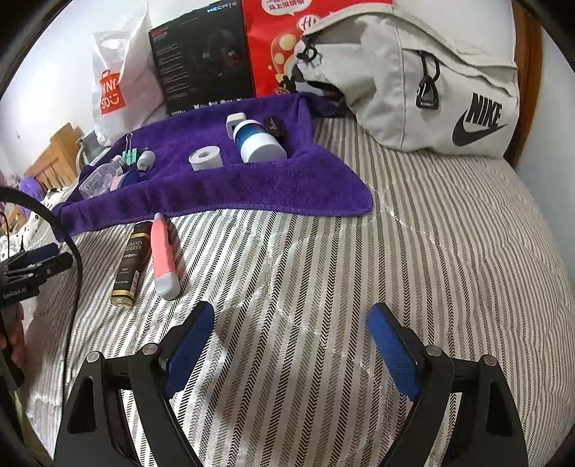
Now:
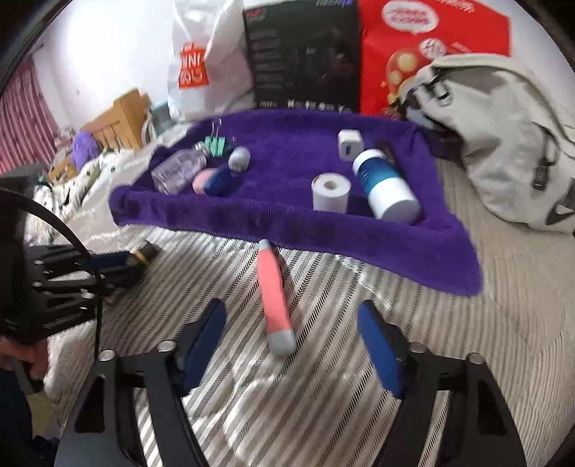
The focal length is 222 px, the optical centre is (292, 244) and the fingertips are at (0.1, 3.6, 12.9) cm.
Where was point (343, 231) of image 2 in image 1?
[211, 184]
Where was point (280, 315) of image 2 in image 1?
[163, 264]
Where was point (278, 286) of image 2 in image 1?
[163, 243]
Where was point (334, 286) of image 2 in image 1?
[213, 234]
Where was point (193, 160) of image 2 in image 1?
[112, 171]
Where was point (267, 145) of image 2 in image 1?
[172, 145]
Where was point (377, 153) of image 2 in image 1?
[251, 121]
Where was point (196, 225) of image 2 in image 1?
[111, 218]
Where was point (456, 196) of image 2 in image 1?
[347, 143]
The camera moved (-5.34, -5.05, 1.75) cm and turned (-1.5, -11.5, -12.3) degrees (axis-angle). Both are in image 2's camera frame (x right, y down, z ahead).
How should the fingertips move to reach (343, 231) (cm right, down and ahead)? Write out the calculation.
In image 1: (211, 184)
Lens distortion: too large to triangulate
Estimated depth ≈ 14.5 cm
Right of the camera = (x - centre x) × depth / focal length = (343 - 292) × 14.5 / 222 = 3.3 cm
Down from the camera = (y - centre y) × depth / focal length = (231 - 244) × 14.5 / 222 = -0.8 cm
Offset = (right, down, depth) - fingertips = (3.3, -0.8, 14.5) - (0.1, 3.6, 12.9) = (3.2, -4.4, 1.6) cm
Would closing now pinch that exact spot? no
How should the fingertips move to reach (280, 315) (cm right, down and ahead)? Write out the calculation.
In image 1: (163, 264)
Lens distortion: large, but it has little effect on this depth
Without the rotation = (163, 264) rotated by (1.5, 11.5, 12.3) degrees = (216, 236)
Parallax in y = 236 - 315 = -79 px
Pixels from centre = 236 - 244 = -8 px
Depth = (focal length × move down - pixels from centre × move ahead) / parallax = (222 × (-5.05) - (-8) × 1.75) / (-79) = (-1121.1 - (-14)) / (-79) = -1107.1 / (-79) = 14.0 cm
Right of the camera ≈ -0.8 cm
Down from the camera ≈ 4.7 cm
Offset = (right, down, depth) - fingertips = (-0.8, 4.7, 14.0) - (0.1, 3.6, 12.9) = (-0.9, 1.1, 1.1) cm
Would closing now pinch that exact spot? maybe
